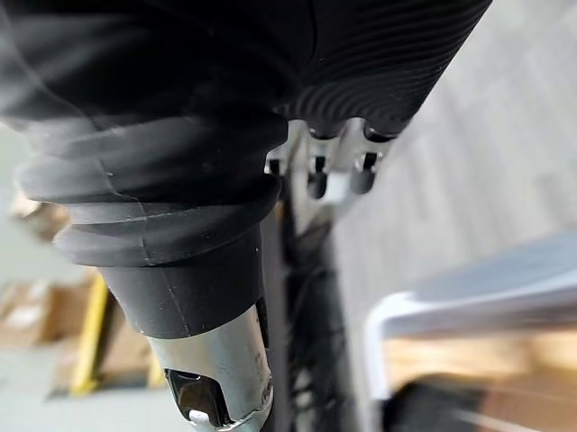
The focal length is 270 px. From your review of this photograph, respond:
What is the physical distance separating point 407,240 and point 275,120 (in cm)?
96.2

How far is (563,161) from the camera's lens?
52.0 centimetres

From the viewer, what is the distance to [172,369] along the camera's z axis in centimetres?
7.9

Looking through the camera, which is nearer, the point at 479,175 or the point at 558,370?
the point at 558,370

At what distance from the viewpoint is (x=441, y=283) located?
202 mm

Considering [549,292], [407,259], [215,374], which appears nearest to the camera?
[215,374]

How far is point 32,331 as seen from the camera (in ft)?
3.946

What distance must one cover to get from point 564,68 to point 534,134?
0.129 m

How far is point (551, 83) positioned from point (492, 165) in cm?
19.0

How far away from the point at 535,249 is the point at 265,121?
184mm

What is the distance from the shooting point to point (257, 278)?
0.274 feet

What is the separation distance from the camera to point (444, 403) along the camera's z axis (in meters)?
0.209

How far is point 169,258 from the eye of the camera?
2.38 inches

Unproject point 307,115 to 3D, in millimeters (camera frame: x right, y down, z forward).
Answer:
(9, -38, 93)

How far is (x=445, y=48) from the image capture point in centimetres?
6.7

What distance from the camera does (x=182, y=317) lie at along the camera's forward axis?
0.071m

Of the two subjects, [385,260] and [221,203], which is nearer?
[221,203]

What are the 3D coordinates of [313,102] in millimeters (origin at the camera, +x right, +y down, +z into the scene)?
(10, -39, 83)

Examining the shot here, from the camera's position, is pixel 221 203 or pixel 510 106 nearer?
pixel 221 203

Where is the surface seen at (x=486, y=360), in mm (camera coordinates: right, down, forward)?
(142, 91, 186)

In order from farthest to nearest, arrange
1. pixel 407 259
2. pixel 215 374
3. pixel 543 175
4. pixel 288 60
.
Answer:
pixel 407 259, pixel 543 175, pixel 215 374, pixel 288 60

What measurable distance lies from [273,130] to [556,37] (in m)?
0.806

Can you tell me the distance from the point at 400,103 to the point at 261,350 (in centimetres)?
9.5
